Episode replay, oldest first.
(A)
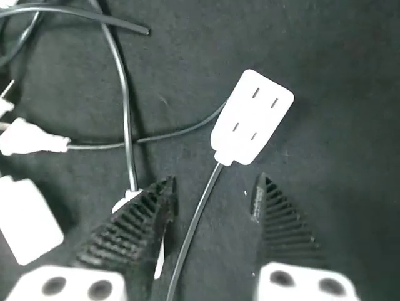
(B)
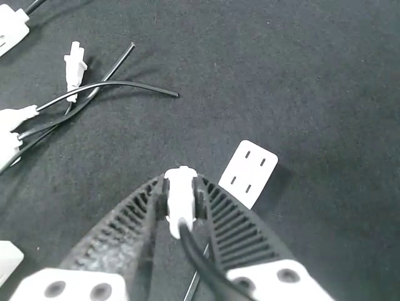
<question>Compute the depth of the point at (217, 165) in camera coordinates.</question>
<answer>about 225 millimetres</answer>
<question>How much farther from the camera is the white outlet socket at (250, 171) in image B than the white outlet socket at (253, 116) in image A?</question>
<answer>43 millimetres</answer>
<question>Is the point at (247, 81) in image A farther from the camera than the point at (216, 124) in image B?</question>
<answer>no</answer>
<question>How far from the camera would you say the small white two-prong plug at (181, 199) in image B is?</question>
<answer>about 120 millimetres</answer>
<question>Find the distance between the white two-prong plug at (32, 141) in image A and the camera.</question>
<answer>about 190 millimetres</answer>
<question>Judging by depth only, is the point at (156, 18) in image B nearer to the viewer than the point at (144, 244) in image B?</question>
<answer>no</answer>
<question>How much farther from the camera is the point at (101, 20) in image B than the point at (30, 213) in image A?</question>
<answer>103 millimetres</answer>
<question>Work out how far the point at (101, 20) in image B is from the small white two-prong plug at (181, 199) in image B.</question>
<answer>about 243 millimetres</answer>
